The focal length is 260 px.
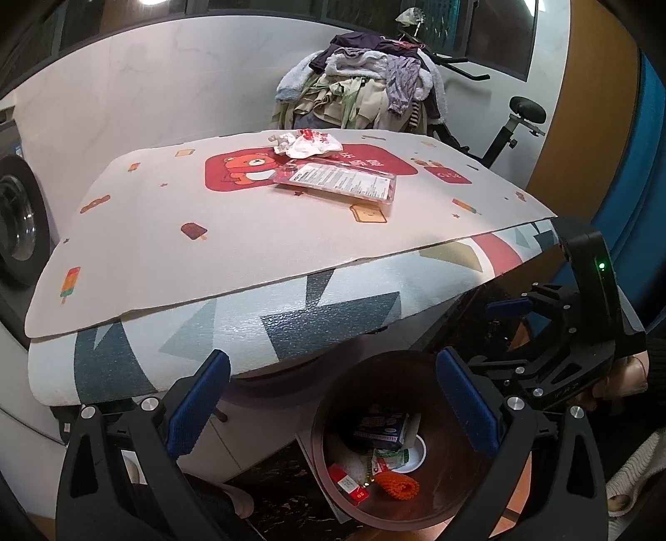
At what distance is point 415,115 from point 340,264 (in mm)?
1015

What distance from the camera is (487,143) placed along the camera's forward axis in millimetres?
1165

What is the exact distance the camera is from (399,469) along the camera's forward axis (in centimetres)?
36.1

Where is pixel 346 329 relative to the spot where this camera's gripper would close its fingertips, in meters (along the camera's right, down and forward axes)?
(0.012, 0.006, 0.065)

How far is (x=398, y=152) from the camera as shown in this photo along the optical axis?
0.515 m

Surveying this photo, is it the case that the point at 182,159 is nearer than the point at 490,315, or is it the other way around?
the point at 490,315

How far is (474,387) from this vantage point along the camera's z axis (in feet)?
0.256

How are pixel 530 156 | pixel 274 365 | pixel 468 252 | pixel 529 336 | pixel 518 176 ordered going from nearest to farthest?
pixel 274 365
pixel 468 252
pixel 529 336
pixel 530 156
pixel 518 176

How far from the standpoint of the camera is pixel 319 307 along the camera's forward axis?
0.654 feet

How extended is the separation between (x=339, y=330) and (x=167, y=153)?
520mm

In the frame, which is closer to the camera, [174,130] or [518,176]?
[174,130]

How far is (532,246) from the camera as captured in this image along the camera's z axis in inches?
12.93

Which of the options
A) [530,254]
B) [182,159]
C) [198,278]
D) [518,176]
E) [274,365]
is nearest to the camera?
[274,365]

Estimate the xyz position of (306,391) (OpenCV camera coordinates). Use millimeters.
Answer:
(-60, 287, 593)

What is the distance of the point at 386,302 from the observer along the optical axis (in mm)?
214

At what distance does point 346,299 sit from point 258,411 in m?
0.506

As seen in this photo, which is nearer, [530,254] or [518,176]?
[530,254]

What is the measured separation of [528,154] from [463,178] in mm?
1088

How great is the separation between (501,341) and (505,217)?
634 mm

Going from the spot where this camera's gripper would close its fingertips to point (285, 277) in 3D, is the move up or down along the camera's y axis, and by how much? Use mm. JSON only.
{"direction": "up", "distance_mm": 34}

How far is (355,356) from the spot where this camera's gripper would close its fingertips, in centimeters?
61.1

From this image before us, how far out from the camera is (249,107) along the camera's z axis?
100.1 cm

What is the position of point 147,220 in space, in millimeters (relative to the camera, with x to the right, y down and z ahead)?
(-224, -69, 248)

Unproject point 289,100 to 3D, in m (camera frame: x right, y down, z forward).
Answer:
(-0.191, -0.801, 0.958)

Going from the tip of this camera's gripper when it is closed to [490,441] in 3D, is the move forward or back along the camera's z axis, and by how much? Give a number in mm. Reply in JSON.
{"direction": "back", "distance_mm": 74}

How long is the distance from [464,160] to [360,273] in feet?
1.995

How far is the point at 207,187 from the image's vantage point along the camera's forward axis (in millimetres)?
312
